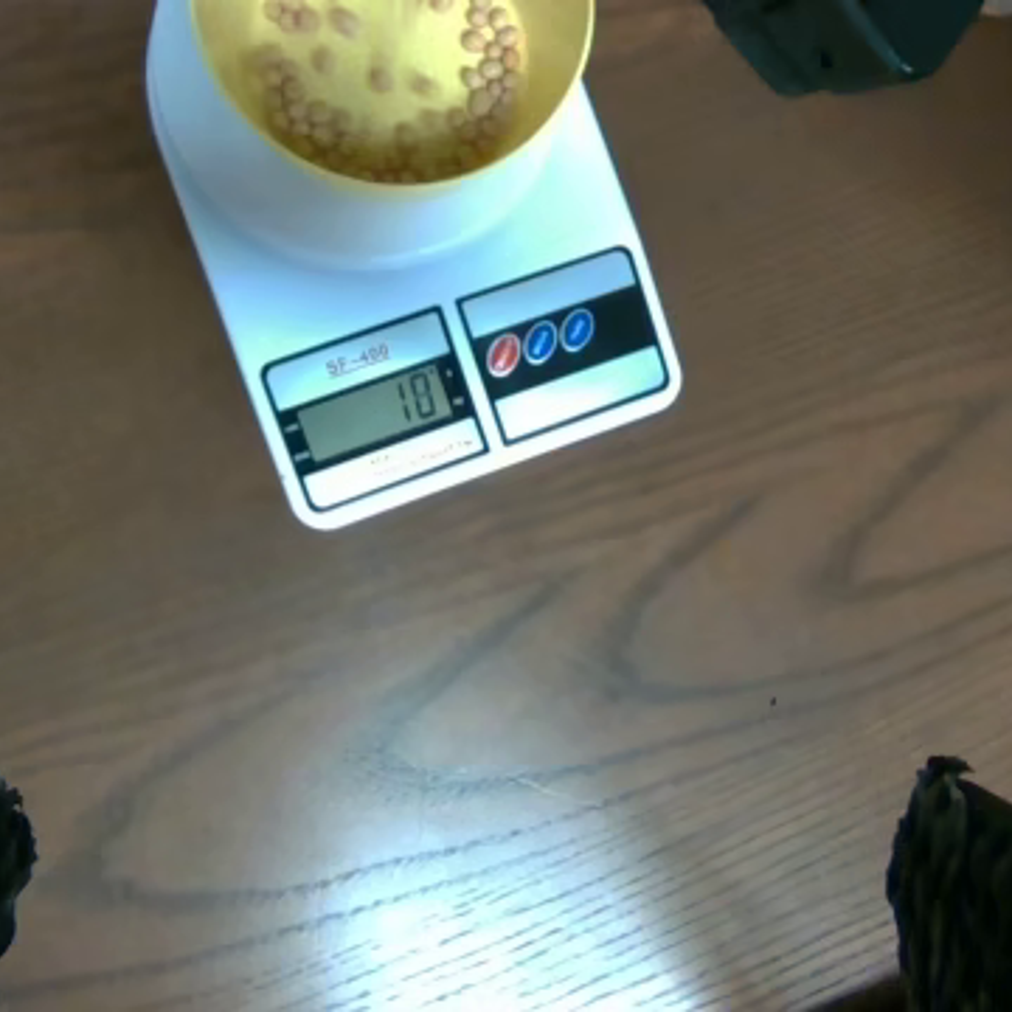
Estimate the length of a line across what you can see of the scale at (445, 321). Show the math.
True size ≈ 15.0 cm
Opposite edges: (210, 279), (601, 138)
Size in pixels = √((601 − 210)² + (279 − 138)²) = 416 px
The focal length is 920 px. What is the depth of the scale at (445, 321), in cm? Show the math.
Distance = focal length × true size ÷ size in pixels = 920 × 15.0 ÷ 416 = 33.2 cm
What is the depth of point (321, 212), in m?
0.280
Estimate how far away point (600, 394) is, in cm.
33.7
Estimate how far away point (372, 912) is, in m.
0.337
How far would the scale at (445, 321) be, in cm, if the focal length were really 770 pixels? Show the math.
Distance = focal length × true size ÷ size in pixels = 770 × 15.0 ÷ 416 = 27.8 cm
